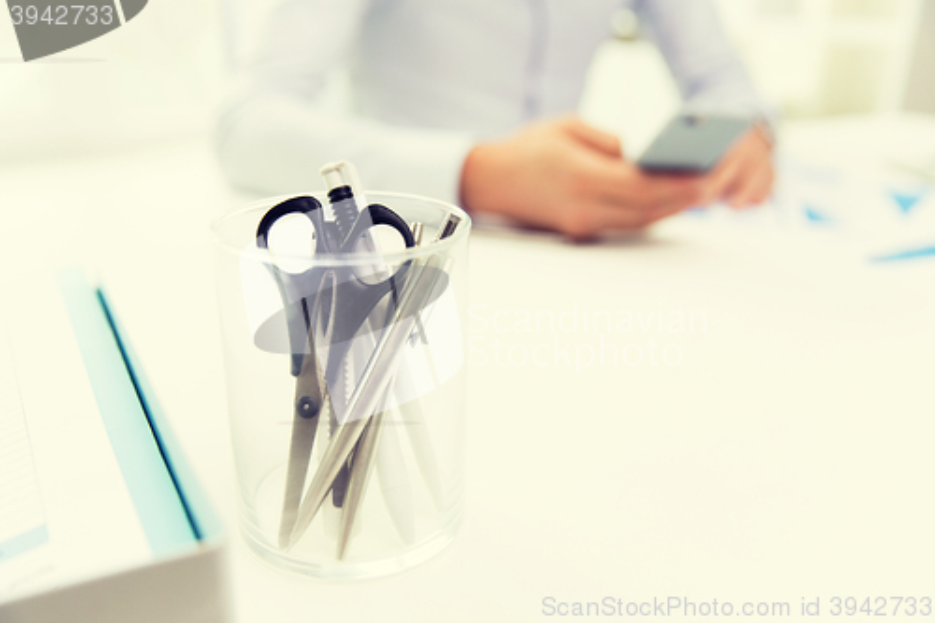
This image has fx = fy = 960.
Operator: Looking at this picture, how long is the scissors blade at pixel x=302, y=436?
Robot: 8.4 centimetres
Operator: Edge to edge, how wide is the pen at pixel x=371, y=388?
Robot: 1.0 centimetres
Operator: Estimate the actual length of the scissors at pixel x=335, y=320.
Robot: 12.3 centimetres
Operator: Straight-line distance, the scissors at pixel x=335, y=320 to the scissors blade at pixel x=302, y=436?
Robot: 4.8 centimetres
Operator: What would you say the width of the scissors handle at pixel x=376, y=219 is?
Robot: 2.4 centimetres
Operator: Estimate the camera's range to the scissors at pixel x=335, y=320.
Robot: 34.9 centimetres
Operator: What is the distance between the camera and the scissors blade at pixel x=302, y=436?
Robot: 36.2 centimetres
